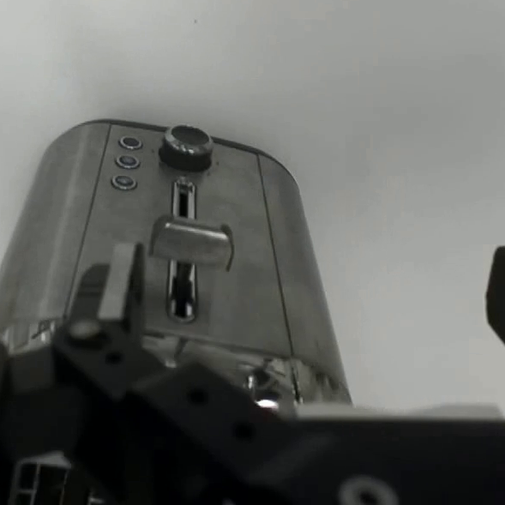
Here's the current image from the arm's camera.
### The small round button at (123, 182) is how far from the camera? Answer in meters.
0.298 meters

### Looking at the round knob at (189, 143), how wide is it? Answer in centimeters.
2.5 centimeters

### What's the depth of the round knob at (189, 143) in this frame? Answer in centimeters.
32.1 centimeters

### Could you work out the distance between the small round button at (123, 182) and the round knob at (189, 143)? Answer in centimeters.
4.3 centimeters

